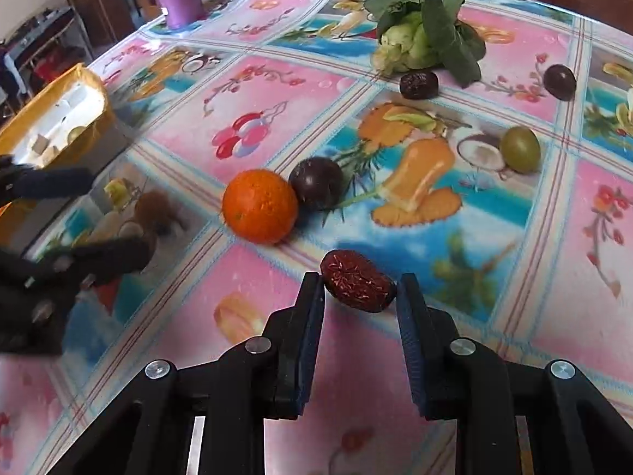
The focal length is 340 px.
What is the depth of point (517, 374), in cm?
6.9
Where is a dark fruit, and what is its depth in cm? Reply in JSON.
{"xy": [314, 179], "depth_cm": 15.7}
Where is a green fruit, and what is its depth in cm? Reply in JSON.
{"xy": [520, 148], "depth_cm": 16.5}
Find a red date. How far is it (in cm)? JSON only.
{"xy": [354, 280], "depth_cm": 11.9}
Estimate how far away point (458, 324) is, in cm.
12.8
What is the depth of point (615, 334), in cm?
11.1
